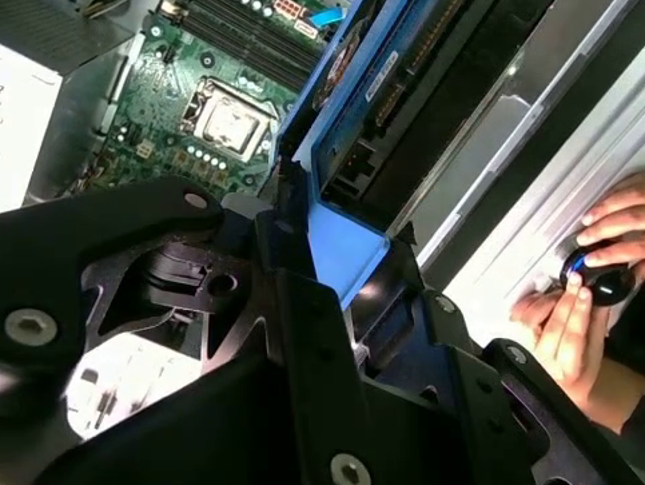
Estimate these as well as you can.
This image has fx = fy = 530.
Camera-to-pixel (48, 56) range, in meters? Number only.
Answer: 0.295
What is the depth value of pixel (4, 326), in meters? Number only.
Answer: 0.062
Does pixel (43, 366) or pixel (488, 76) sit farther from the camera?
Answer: pixel (488, 76)
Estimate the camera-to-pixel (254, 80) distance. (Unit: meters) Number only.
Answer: 0.431
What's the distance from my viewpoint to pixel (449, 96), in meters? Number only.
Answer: 0.134
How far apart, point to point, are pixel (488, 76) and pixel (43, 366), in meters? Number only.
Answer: 0.116
